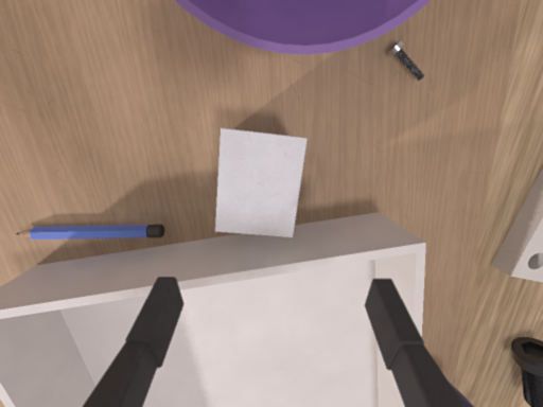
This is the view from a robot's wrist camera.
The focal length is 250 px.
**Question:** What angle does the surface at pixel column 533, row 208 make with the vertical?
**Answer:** 0 deg

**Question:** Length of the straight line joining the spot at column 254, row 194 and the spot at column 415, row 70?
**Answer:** 13.7 centimeters

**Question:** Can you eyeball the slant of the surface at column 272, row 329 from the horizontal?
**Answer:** 0 deg

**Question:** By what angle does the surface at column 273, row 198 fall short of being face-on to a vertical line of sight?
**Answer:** 0 deg

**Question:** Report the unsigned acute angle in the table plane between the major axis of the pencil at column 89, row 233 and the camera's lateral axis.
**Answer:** 0 deg

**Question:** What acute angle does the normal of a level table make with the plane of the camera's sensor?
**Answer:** 73 deg

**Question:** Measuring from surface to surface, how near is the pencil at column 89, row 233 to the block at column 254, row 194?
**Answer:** 5.1 centimeters

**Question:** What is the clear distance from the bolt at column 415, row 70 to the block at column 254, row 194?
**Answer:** 8.1 centimeters

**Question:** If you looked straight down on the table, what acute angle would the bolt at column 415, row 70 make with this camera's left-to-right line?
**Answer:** 40 deg

